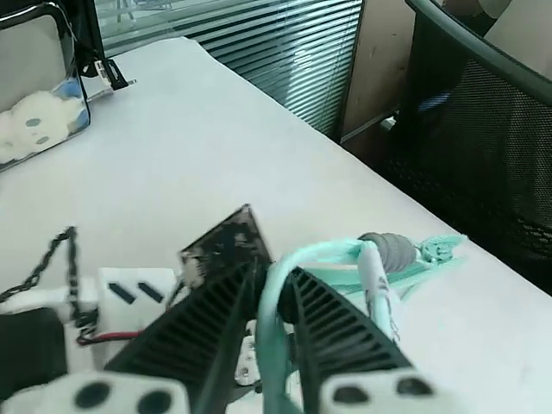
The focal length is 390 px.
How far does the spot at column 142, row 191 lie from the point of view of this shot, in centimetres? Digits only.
50.6

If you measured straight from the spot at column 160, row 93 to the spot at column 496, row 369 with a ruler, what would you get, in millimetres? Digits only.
613

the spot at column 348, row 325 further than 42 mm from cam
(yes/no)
Yes.

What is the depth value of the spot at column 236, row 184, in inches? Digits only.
21.4

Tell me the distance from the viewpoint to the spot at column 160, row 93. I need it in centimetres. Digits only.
64.8

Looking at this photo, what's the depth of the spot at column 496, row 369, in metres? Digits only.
0.427

